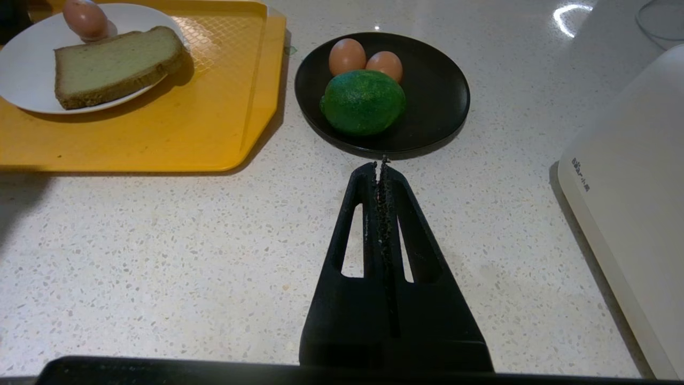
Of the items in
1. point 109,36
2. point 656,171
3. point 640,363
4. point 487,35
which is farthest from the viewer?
point 487,35

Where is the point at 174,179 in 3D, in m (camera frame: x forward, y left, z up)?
(0.335, 0.168, 0.014)

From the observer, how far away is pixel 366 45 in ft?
1.423

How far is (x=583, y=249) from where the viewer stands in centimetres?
31.8

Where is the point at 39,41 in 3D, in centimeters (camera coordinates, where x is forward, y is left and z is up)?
(41.0, 37.2, 18.5)

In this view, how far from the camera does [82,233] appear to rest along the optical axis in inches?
11.83

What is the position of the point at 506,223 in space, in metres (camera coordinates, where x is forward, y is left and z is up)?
(0.328, -0.156, -0.029)

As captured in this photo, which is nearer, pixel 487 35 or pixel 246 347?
pixel 246 347

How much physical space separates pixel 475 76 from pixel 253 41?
0.952 feet

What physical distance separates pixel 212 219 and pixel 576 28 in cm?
56.5

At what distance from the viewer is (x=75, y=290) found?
0.904 ft

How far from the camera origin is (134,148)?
1.139 ft

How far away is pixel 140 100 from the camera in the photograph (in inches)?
15.06

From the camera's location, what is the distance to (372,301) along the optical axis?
0.257 feet

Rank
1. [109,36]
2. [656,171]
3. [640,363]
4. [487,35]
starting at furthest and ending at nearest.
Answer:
[487,35]
[109,36]
[640,363]
[656,171]

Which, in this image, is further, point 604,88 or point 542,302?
point 604,88

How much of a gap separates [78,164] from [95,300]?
140 millimetres

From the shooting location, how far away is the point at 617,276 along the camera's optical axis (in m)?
0.270

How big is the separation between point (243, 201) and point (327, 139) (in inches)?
4.40

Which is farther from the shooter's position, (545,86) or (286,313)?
(545,86)

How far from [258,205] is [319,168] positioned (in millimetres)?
72

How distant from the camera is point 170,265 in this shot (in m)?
0.290

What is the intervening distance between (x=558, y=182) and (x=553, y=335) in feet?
0.527
